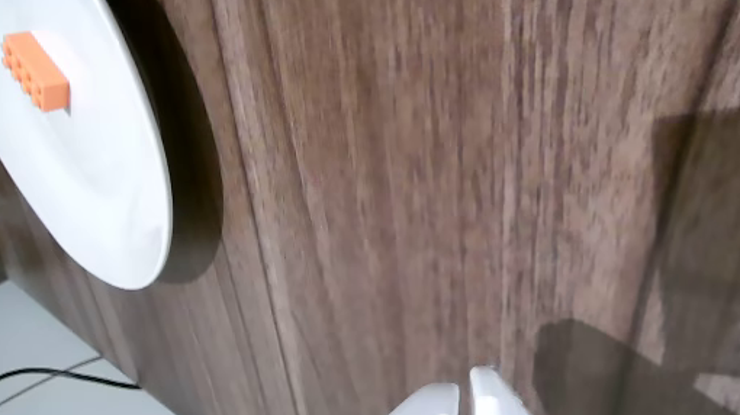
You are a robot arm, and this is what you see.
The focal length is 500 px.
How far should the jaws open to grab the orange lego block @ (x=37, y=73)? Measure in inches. 0.6 inches.
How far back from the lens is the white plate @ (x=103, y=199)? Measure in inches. 9.3 inches.
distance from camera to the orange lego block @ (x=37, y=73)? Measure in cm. 21.3 centimetres.
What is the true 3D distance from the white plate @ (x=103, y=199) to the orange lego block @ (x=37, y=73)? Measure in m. 0.060 metres.
